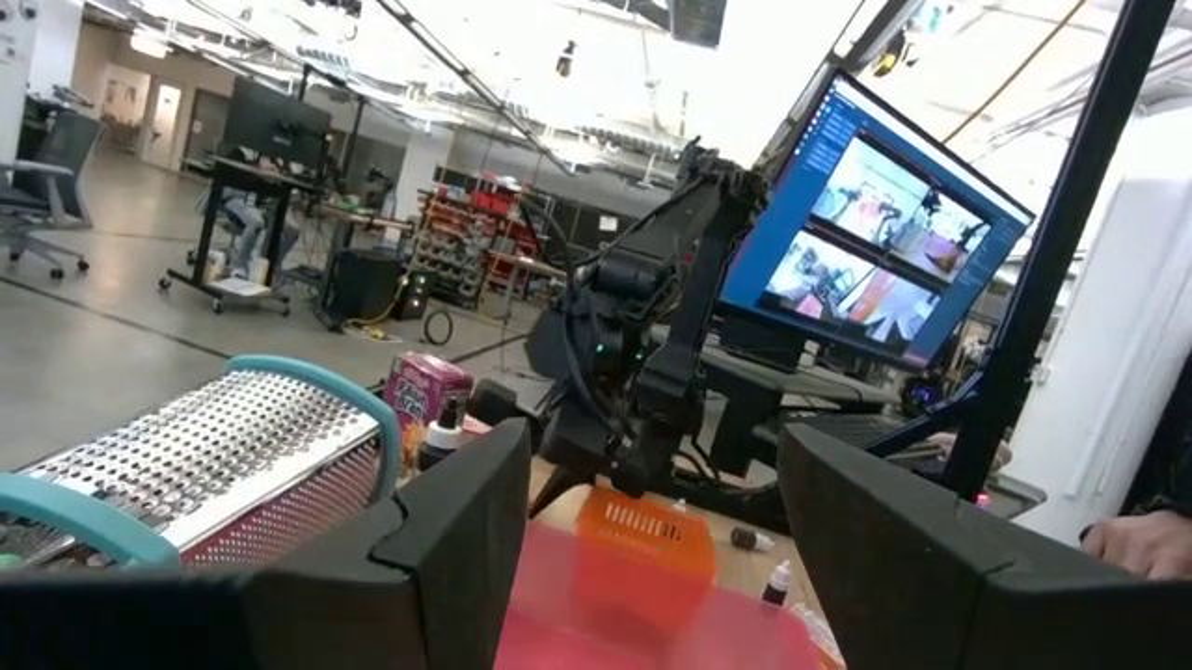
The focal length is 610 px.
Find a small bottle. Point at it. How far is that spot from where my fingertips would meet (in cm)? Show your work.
Where the fingertips would meet: at (657, 446), depth ~ 11.0 cm
Small bottle: at (444, 434), depth ~ 49.6 cm
Forward = object depth - fingertip depth = 49.6 - 11.0 = 38.6 cm
Right of the fingertips ~ -13.9 cm
Down from the fingertips ~ 5.8 cm
Distance = sqrt(forward**2 + right**2 + down**2) = sqrt(38.6**2 + (-13.9)**2 + 5.8**2) = 41.4 cm
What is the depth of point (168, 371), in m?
2.287
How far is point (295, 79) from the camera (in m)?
4.348
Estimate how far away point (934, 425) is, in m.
0.721
